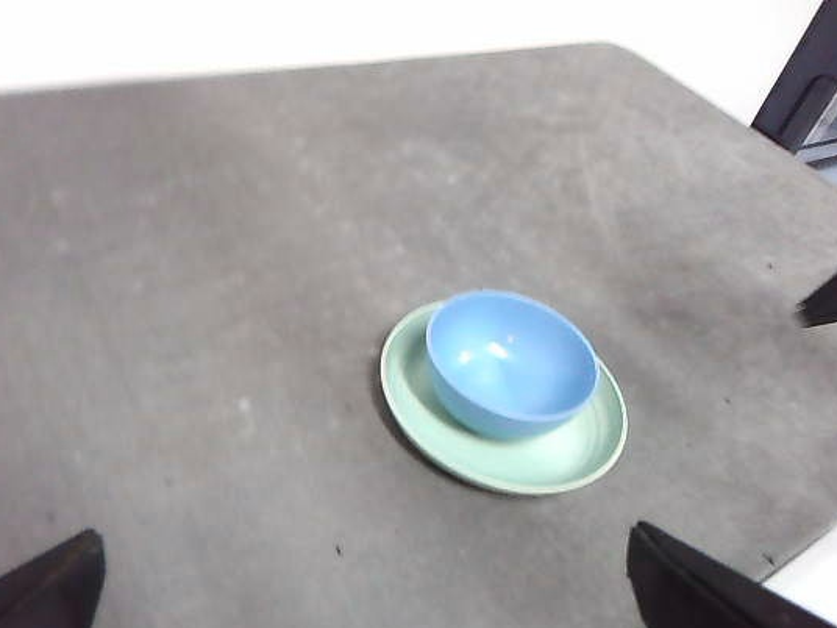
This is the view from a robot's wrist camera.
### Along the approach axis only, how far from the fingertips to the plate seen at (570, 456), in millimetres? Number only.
384

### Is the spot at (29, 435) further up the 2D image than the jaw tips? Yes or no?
Yes

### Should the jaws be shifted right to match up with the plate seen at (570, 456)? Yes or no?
Yes

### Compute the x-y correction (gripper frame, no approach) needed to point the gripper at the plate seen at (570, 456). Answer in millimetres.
right: 153, down: 178

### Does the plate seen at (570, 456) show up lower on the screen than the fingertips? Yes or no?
No

